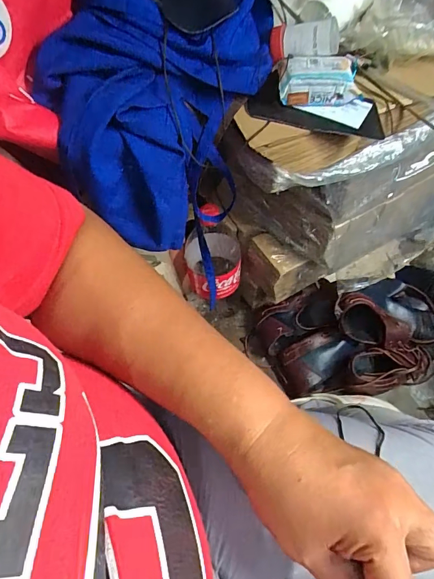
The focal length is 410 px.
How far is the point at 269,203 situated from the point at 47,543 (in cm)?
57.2

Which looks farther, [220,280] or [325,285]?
[325,285]

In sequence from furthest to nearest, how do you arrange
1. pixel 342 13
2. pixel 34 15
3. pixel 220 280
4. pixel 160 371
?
pixel 220 280 > pixel 342 13 > pixel 34 15 > pixel 160 371

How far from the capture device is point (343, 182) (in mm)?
477

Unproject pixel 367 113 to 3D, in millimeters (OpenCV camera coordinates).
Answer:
(168, -196, 454)

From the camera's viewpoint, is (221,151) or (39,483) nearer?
(39,483)

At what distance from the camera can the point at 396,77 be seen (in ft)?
1.608

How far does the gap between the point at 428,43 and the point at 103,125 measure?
1.256ft

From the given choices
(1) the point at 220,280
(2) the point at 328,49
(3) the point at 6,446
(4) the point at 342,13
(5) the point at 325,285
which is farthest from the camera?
(5) the point at 325,285

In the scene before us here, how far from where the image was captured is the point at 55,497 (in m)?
0.134

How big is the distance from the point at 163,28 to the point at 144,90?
0.207ft

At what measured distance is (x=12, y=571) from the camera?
116 mm

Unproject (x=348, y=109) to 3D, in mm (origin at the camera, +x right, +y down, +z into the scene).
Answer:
(147, -200, 452)

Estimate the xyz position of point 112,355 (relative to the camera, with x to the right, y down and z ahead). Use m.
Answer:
(-0.064, 0.041, 0.248)

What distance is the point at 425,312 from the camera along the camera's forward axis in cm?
75.0

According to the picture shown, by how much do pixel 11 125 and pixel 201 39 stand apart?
0.683 ft

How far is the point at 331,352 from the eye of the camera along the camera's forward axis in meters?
0.738

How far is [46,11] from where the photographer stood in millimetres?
385

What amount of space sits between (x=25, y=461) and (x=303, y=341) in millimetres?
656

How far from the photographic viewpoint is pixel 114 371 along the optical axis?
0.856 ft

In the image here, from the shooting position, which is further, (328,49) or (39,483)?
(328,49)

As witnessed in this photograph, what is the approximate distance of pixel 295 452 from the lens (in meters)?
0.219

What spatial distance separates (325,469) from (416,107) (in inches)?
17.53
